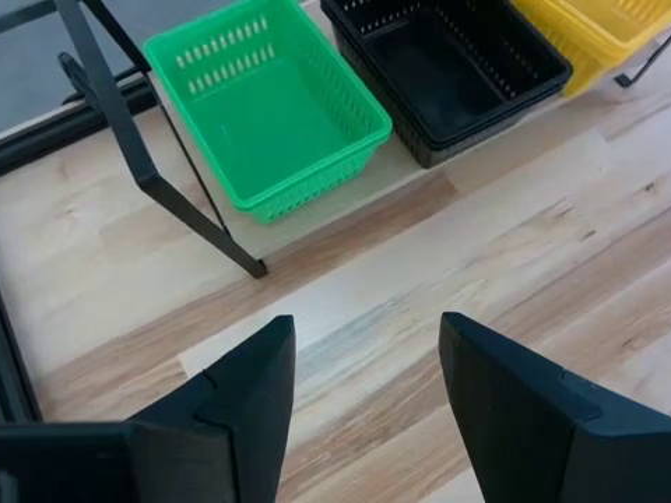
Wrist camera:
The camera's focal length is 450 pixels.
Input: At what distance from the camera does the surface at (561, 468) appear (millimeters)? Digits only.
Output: 61
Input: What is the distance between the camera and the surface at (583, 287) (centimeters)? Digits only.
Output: 37.0
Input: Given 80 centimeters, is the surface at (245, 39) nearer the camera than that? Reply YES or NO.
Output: YES
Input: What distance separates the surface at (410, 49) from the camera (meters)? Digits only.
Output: 0.396
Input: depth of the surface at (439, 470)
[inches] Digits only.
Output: 12.6
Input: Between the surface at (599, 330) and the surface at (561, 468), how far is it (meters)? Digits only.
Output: 0.347
